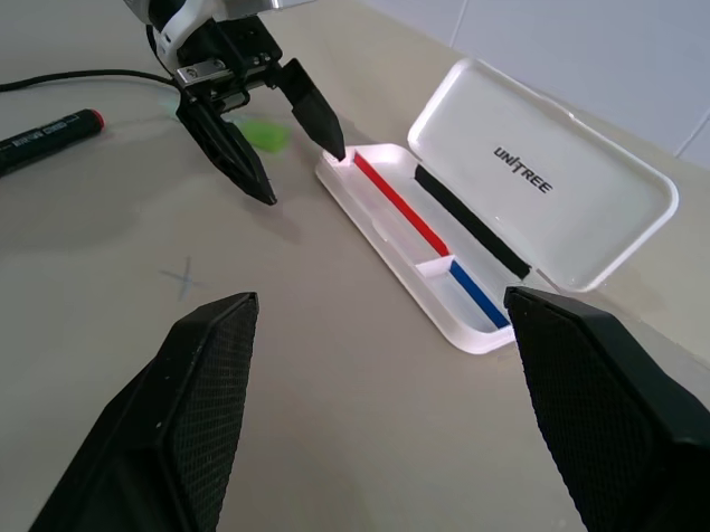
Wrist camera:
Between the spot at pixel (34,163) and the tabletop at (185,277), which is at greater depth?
The spot at pixel (34,163).
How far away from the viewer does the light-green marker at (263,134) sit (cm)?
Its depth is about 39 centimetres.
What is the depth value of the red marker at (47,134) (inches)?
Close to 12 inches.
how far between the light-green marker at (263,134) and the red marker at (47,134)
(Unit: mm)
Around 160 millimetres.
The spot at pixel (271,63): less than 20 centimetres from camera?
No
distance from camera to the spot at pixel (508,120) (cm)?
34 centimetres from the camera.
